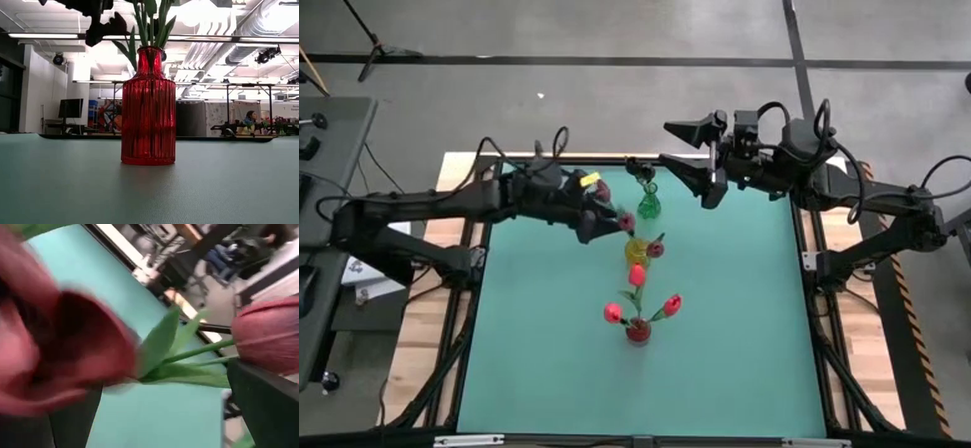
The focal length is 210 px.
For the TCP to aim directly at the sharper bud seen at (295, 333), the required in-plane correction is 5.3 cm to the right and 2.4 cm up.
